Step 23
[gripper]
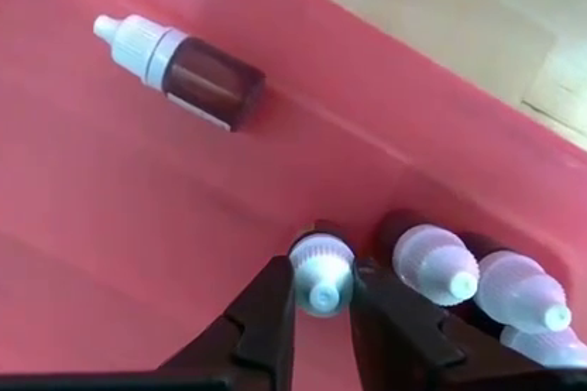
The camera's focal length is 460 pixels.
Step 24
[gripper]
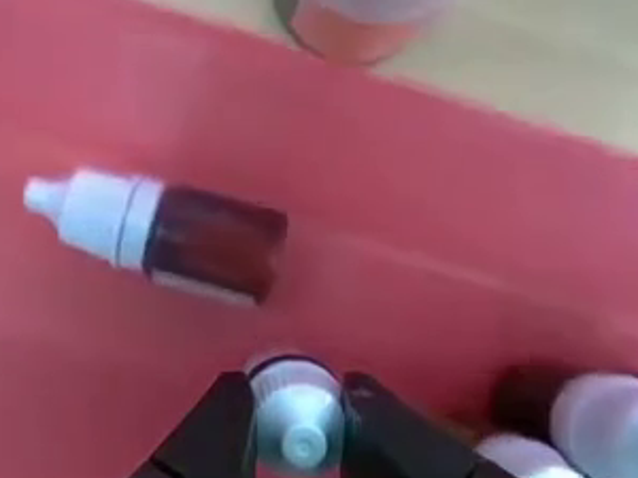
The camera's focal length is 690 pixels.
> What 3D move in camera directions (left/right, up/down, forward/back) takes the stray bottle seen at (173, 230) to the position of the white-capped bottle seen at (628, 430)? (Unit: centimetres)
7.1 cm to the right; 3.2 cm down; 2.1 cm back
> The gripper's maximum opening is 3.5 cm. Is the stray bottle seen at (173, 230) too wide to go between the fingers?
no
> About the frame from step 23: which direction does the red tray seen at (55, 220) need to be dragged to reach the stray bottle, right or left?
right
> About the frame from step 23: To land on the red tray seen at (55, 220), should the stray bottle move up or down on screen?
down
